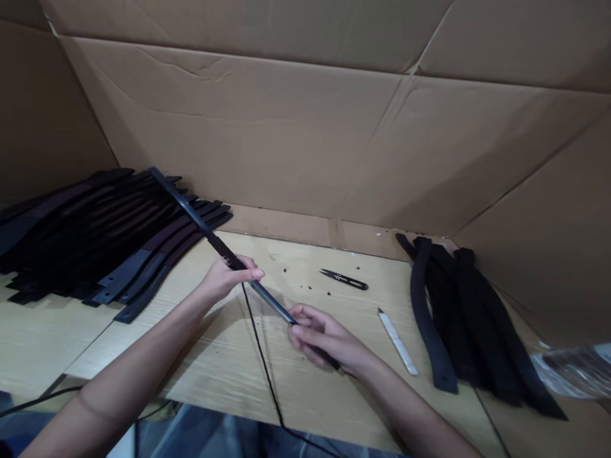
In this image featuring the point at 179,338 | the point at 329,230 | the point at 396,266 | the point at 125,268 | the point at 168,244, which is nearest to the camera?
the point at 179,338

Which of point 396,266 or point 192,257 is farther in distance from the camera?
point 396,266

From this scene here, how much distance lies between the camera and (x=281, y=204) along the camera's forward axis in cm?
61.7

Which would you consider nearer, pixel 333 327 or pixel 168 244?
pixel 333 327

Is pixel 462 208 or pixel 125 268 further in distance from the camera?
pixel 462 208

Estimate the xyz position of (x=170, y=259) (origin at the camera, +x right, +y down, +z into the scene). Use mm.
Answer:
(-278, 82, 371)

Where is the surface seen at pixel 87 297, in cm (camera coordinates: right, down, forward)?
(-35.4, 14.9, 27.1)

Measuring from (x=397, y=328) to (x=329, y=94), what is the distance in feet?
2.043

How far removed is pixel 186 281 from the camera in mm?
364

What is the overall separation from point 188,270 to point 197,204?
262 mm

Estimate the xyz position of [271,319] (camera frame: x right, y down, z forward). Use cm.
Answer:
(-5.9, 20.4, 33.1)

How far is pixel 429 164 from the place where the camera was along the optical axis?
0.523 m

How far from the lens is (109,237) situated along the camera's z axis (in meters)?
0.326

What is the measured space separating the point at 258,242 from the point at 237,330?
10.21 inches

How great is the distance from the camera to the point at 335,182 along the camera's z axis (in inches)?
22.34

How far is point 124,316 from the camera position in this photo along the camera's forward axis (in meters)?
0.270

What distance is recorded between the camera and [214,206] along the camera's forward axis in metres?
0.556

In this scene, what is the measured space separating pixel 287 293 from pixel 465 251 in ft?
1.597

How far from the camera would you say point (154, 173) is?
0.210 meters

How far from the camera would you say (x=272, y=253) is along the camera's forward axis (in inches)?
18.45

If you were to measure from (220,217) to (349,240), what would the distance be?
0.372m

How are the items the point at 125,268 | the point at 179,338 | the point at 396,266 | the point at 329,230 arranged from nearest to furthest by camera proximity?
the point at 179,338 < the point at 125,268 < the point at 396,266 < the point at 329,230

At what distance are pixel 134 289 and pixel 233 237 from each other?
243mm
